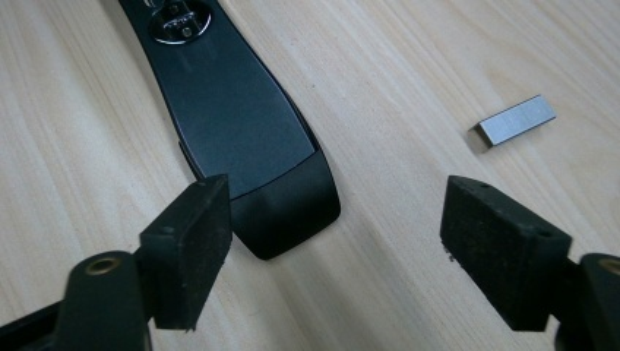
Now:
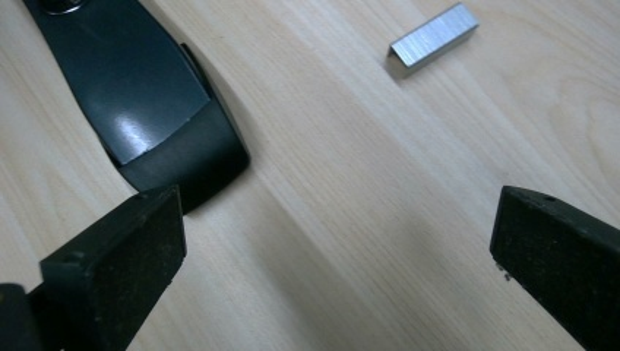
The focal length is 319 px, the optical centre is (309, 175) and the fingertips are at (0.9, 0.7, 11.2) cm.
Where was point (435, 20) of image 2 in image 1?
[517, 107]
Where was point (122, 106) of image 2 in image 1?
[225, 142]
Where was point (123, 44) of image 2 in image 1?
[231, 82]
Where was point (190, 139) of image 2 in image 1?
[293, 184]
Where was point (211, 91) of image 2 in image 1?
[316, 141]
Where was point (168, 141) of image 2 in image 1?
[271, 184]
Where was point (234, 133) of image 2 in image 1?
[333, 184]
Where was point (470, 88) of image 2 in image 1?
[540, 171]
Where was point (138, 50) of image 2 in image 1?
[246, 90]
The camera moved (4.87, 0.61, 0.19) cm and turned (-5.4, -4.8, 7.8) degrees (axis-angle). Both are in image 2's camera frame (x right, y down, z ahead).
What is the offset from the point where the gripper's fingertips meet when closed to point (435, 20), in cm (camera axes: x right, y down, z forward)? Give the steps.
In image 1: (517, 107)
Lens distortion: small
Without the rotation = (517, 107) rotated by (5.4, 4.8, -7.8) degrees = (550, 37)
Shift in x = 550 - 435 = 115 px
Pixels from centre = 550 - 309 = 241 px
Depth = (focal length * move right - pixels from centre * move ahead) / shift = (319 * 4.87 - 241 * 0.19) / 115 = (1553.53 - 45.79) / 115 = 1507.74 / 115 = 13.1 cm
Right of the camera = (x - centre x) * depth / focal length = (435 - 309) * 13.1 / 319 = 5.2 cm
Down from the camera = (y - centre y) * depth / focal length = (20 - 175) * 13.1 / 319 = -6.4 cm
From the fingertips = (right, down, depth) - fingertips = (5.2, -6.4, 13.1) - (0.9, 0.7, 11.2) = (4.3, -7.1, 1.9) cm
Between the fingers? no
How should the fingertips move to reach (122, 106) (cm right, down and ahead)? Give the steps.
In image 1: (225, 142)
Lens distortion: small
Without the rotation = (225, 142) rotated by (5.4, 4.8, -7.8) degrees = (246, 122)
Shift in x = 246 - 122 = 124 px
Pixels from centre = 246 - 309 = -63 px
Depth = (focal length * move right - pixels from centre * move ahead) / shift = (319 * 4.87 - (-63) * 0.19) / 124 = (1553.53 - (-11.97)) / 124 = 1565.5 / 124 = 12.6 cm
Right of the camera = (x - centre x) * depth / focal length = (122 - 309) * 12.6 / 319 = -7.4 cm
Down from the camera = (y - centre y) * depth / focal length = (106 - 175) * 12.6 / 319 = -2.7 cm
From the fingertips = (right, down, depth) - fingertips = (-7.4, -2.7, 12.6) - (0.9, 0.7, 11.2) = (-8.3, -3.4, 1.4) cm
Between the fingers? no
